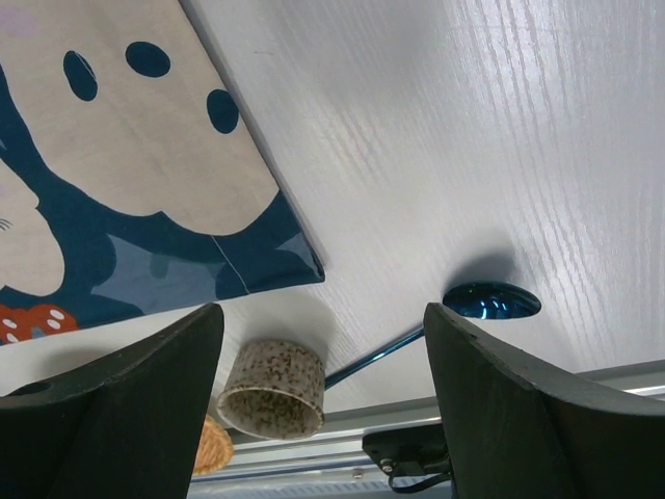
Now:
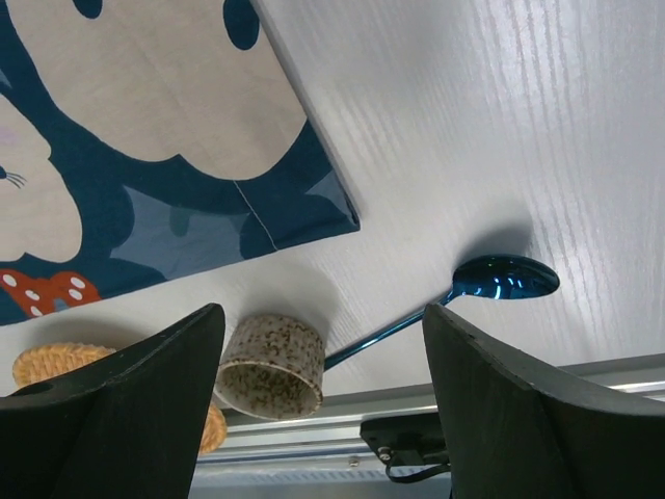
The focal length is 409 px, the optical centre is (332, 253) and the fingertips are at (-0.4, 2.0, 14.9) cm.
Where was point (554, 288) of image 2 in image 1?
[536, 310]
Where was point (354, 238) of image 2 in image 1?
[346, 268]
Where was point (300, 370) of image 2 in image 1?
[302, 393]
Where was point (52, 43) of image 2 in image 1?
[48, 116]
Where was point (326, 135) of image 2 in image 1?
[296, 203]
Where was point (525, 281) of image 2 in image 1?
[509, 304]
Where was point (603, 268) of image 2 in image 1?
[584, 287]
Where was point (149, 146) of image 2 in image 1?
[133, 203]
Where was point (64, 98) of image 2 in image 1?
[56, 160]
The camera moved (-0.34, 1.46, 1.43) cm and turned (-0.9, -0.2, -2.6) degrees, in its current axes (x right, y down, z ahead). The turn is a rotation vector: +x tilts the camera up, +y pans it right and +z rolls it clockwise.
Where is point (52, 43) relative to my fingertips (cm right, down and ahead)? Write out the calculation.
Match in image 1: (48, 116)
Lens distortion: small
Corrected for the turn = (48, 116) rotated by (0.9, 0.2, 2.6) degrees = (55, 96)
Parallax in y = 96 - 43 = 53 px
Pixels from centre = 96 - 253 = -157 px
Depth = (focal length * move down - pixels from centre * move ahead) / parallax = (409 * 1.46 - (-157) * 1.43) / 53 = (597.14 - (-224.51)) / 53 = 821.65 / 53 = 15.5 cm
Right of the camera ≈ -10.8 cm
Down from the camera ≈ -8.1 cm
From the fingertips = (right, down, depth) - fingertips = (-10.8, -8.1, 15.5) - (-0.4, 2.0, 14.9) = (-10.4, -10.1, 0.6) cm
Between the fingers? no
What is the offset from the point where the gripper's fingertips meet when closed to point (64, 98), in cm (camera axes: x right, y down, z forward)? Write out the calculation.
Match in image 1: (56, 160)
Lens distortion: small
Corrected for the turn = (56, 160) rotated by (0.9, 0.2, 2.6) degrees = (62, 141)
Parallax in y = 141 - 98 = 43 px
Pixels from centre = 141 - 253 = -112 px
Depth = (focal length * move down - pixels from centre * move ahead) / parallax = (409 * 1.46 - (-112) * 1.43) / 43 = (597.14 - (-160.16)) / 43 = 757.3 / 43 = 17.6 cm
Right of the camera ≈ -11.7 cm
Down from the camera ≈ -6.8 cm
From the fingertips = (right, down, depth) - fingertips = (-11.7, -6.8, 17.6) - (-0.4, 2.0, 14.9) = (-11.3, -8.8, 2.7) cm
Between the fingers? no
